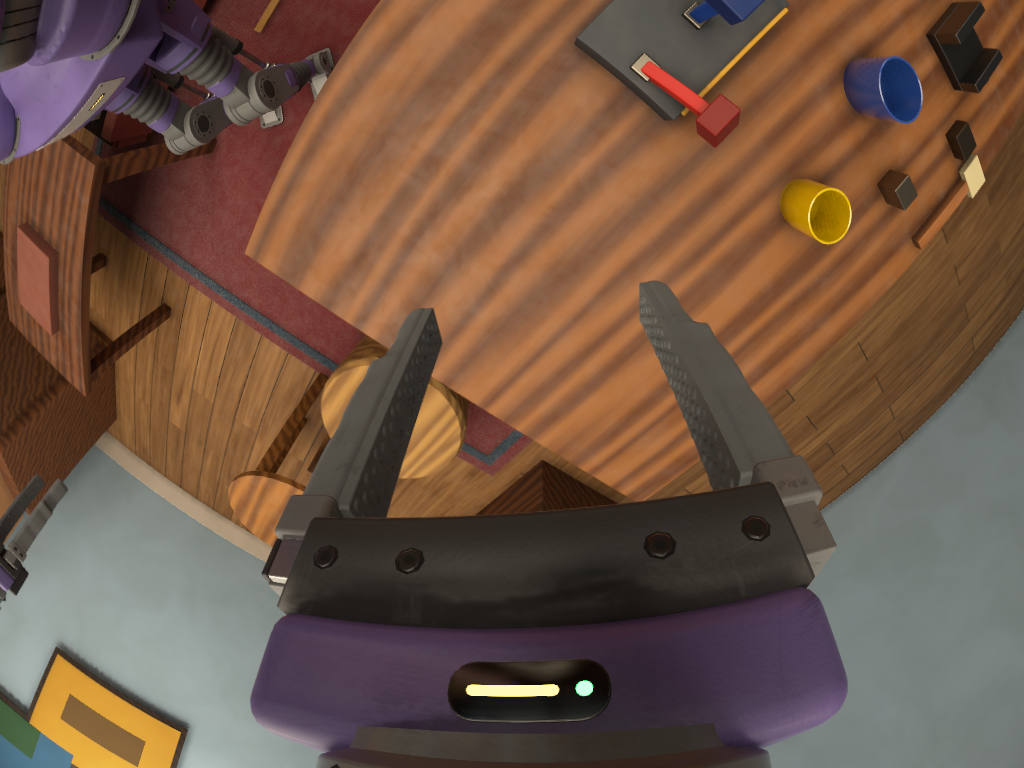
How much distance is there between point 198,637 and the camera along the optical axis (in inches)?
62.03

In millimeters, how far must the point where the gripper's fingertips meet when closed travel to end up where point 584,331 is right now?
340

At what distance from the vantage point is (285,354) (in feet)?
4.793

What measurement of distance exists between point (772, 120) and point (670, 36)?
0.150 m

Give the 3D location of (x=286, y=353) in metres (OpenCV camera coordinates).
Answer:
(-0.857, -0.116, 1.458)

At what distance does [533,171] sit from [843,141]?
37.4 cm

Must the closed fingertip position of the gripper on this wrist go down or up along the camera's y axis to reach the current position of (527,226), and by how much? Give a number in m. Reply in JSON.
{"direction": "up", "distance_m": 0.138}

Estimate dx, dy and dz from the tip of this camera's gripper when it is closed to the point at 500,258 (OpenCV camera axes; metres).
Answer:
(-0.023, -0.109, 0.285)

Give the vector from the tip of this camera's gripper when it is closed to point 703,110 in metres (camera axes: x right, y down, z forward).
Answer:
(0.153, -0.204, 0.118)

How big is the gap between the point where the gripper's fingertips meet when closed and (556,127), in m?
0.304

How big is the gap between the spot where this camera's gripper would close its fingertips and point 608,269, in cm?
31.6

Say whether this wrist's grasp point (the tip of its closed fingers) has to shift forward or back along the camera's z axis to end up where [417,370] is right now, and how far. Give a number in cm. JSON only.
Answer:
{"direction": "back", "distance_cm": 2.8}

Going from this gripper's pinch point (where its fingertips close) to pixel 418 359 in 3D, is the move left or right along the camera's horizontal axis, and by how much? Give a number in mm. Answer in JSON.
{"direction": "left", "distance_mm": 41}

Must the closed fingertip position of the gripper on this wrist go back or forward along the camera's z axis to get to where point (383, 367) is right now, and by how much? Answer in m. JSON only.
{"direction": "back", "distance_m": 0.036}

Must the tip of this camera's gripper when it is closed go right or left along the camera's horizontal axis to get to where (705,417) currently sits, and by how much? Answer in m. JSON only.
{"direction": "right", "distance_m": 0.036}

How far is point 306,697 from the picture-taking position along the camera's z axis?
40 millimetres

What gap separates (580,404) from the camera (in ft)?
1.825

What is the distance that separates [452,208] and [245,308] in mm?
1291

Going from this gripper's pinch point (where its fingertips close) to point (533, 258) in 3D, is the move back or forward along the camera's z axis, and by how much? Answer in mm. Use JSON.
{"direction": "forward", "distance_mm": 283}

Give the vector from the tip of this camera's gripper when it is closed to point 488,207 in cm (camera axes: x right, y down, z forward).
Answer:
(-3.5, -15.6, 25.3)
